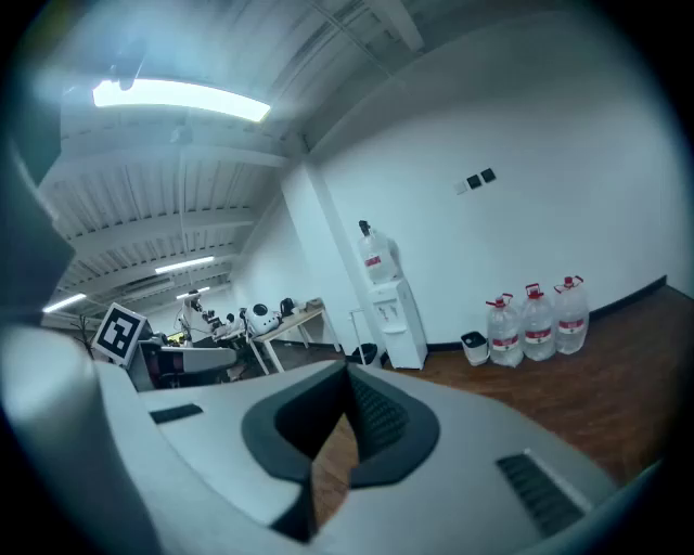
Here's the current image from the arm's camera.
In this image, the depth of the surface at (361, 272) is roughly 180.0 centimetres.
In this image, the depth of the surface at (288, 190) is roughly 189.1 centimetres.
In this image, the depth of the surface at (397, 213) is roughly 140.4 centimetres.
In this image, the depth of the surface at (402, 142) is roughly 117.5 centimetres.
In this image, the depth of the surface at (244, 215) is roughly 279.1 centimetres.
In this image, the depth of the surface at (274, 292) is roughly 330.0 centimetres.
